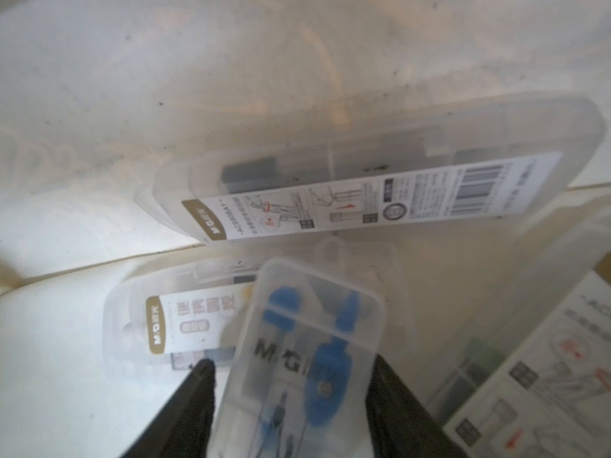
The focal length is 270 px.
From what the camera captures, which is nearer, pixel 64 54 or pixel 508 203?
pixel 64 54

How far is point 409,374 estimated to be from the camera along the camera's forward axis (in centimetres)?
10.9

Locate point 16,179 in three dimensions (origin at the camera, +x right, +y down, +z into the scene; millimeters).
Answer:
(-121, -19, 103)

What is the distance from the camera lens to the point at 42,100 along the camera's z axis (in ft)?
0.262

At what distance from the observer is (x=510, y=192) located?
0.099 meters

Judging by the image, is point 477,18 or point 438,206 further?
point 438,206

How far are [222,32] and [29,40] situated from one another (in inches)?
2.10

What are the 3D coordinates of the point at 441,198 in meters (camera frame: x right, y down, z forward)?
(0.049, -0.010, 0.101)

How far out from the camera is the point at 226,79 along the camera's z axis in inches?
3.04

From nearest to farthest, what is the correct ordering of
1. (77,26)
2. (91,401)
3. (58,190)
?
(77,26), (58,190), (91,401)

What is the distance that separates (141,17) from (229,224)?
0.070 meters

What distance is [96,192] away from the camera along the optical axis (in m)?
0.110

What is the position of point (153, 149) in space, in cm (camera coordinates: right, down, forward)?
(-5.6, -2.7, 9.4)

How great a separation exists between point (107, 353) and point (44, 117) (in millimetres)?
108

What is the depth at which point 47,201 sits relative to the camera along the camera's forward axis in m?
0.112

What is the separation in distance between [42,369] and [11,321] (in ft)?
0.132

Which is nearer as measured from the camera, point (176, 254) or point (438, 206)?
point (438, 206)

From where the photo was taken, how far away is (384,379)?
0.086 metres

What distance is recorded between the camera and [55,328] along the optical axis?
14.3 cm

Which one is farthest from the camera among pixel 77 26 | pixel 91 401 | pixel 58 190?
pixel 91 401

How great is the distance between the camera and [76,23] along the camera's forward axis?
2.55 inches

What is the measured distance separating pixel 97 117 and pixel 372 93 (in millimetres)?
89

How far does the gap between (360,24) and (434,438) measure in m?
0.095
